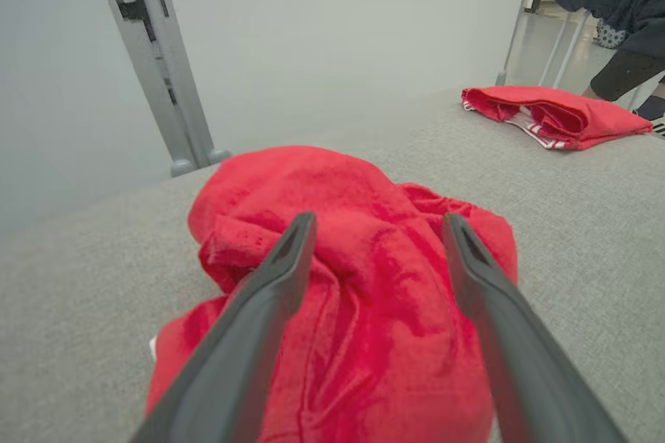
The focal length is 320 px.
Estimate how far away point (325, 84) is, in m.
0.672
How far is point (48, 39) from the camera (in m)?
0.385
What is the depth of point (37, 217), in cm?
47.1
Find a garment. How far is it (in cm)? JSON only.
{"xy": [570, 123], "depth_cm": 36.6}
